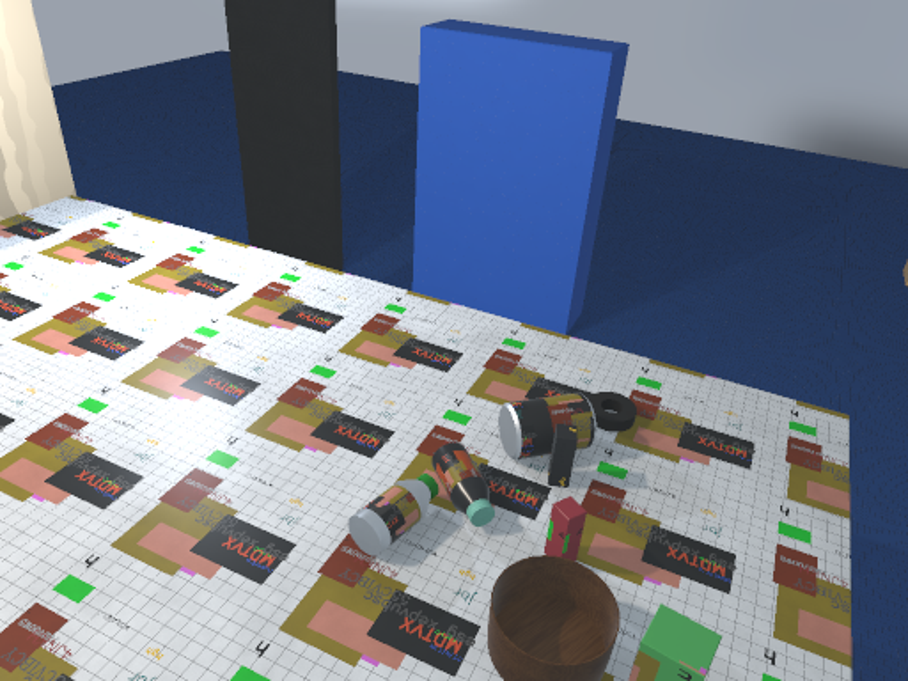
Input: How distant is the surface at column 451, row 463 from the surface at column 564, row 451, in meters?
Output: About 0.138 m
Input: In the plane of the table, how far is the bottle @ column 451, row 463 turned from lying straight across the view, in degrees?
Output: About 68 deg
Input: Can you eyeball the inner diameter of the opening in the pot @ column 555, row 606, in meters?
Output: About 0.118 m
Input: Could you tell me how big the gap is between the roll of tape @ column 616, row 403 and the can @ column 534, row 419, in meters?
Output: About 0.032 m
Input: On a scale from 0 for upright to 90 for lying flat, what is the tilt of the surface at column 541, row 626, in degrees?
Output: About 90 deg
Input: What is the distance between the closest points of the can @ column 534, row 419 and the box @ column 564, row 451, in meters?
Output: About 0.007 m
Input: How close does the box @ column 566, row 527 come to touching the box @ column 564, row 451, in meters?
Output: About 0.094 m
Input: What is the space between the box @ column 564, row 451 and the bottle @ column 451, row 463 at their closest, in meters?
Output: About 0.086 m
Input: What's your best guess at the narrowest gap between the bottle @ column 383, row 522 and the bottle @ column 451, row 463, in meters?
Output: About 0.011 m
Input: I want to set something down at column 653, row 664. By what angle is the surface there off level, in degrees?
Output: About 90 deg
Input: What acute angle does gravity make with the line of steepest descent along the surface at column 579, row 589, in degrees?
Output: About 2 deg
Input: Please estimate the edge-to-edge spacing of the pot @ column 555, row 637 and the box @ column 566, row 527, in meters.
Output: About 0.037 m
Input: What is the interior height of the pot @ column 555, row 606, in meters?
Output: About 0.059 m
